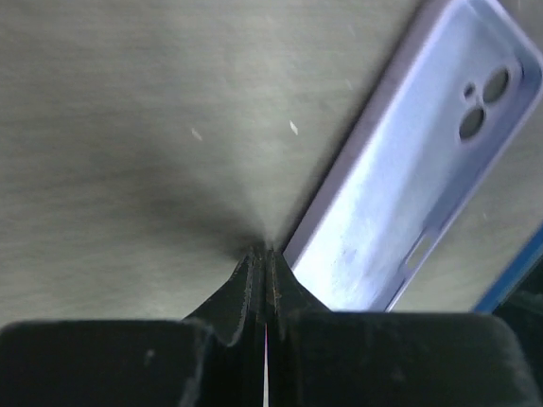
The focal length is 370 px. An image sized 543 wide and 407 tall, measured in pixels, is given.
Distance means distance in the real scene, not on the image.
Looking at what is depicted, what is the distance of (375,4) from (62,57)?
9.6cm

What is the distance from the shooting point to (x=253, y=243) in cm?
14.9

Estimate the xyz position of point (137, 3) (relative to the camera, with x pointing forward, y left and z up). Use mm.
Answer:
(95, 34, 51)

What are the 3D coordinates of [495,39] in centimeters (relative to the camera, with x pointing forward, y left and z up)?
(14.9, -9.0, 6.6)

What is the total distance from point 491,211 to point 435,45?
0.120 m

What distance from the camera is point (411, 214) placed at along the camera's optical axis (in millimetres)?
179

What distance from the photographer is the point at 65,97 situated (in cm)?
9.8

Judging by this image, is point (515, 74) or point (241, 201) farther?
point (515, 74)

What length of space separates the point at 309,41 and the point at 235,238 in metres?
0.075

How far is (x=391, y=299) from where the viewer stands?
0.678ft

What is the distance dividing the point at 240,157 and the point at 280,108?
0.021m

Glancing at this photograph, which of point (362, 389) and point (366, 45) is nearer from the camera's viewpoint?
point (362, 389)

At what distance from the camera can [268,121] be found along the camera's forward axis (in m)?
0.127

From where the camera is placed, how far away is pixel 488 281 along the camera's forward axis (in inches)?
10.03

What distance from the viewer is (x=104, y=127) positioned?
10.6cm

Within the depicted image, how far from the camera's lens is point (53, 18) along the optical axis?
0.089 metres

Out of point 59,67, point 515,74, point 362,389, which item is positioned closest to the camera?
point 362,389

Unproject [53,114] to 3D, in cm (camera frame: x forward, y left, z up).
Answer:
(9.9, 5.8, 2.4)

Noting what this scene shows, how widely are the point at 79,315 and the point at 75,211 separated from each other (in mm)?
43

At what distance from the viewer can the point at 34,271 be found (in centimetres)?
11.7

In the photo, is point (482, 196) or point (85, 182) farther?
point (482, 196)

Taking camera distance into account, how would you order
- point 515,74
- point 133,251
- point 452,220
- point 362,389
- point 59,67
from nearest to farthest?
point 362,389
point 59,67
point 133,251
point 515,74
point 452,220
